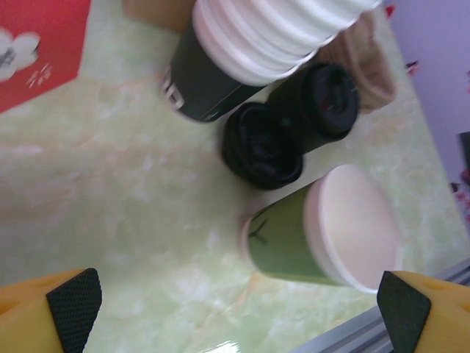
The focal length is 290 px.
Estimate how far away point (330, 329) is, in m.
0.299
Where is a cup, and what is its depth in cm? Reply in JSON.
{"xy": [332, 233], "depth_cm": 17.7}
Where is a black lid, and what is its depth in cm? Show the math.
Pixel: (330, 98)
Opposite edges: (322, 63), (339, 136)
Span in pixels = sqrt((339 - 322)**2 + (136 - 63)**2) = 75 px
Physical span ~ 7.9 cm
Distance from the camera = focal length * physical span / span in pixels = 290 * 7.9 / 75 = 30.5 cm
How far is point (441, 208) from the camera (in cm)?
53.7
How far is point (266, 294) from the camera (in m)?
0.268
